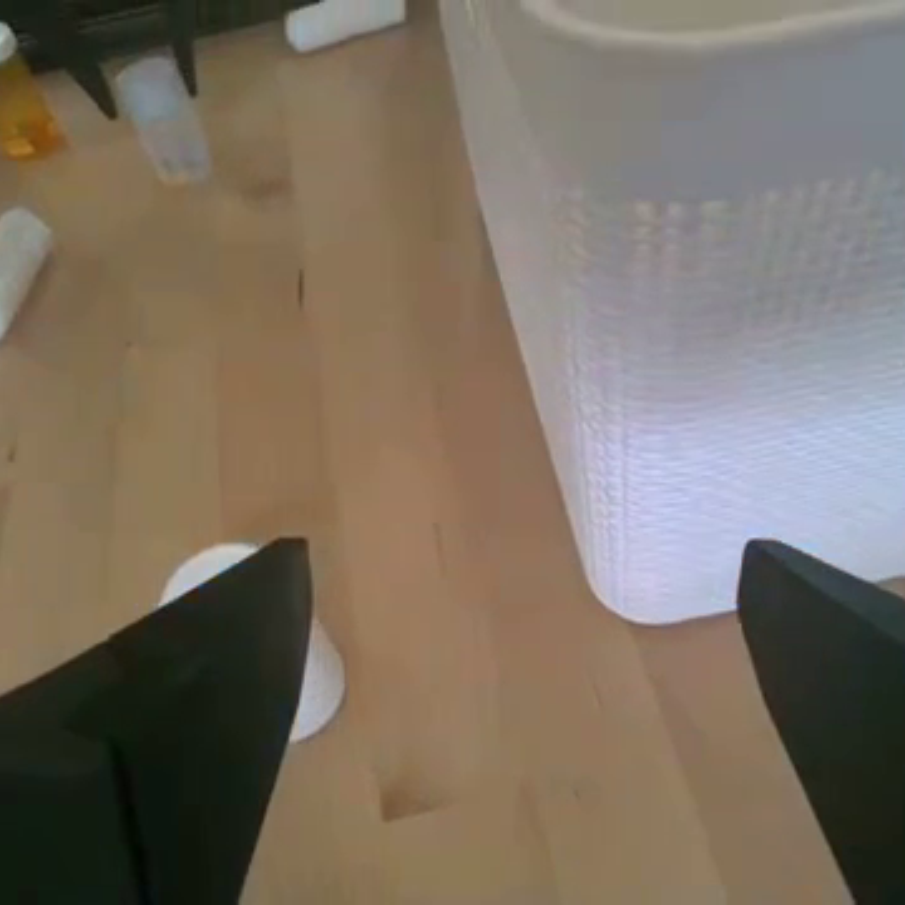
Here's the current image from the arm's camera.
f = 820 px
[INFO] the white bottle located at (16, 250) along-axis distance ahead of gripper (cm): 33
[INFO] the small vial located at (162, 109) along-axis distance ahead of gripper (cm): 38
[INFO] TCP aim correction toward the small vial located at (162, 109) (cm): left by 17, up by 8
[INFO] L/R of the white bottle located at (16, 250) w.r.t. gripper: left
